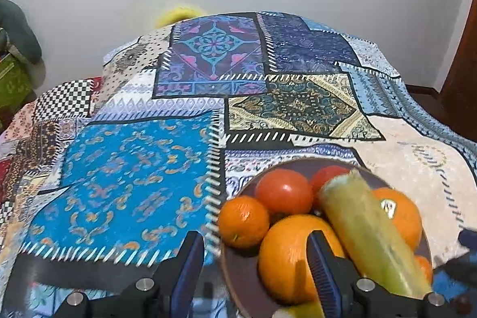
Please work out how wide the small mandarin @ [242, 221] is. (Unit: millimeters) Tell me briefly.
About 37mm across.
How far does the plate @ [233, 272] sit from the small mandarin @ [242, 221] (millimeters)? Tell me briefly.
Approximately 39mm.
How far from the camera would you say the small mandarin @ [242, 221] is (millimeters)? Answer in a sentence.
It's roughly 169mm from the lens.
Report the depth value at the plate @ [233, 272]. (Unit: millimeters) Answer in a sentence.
It's roughly 170mm from the lens.
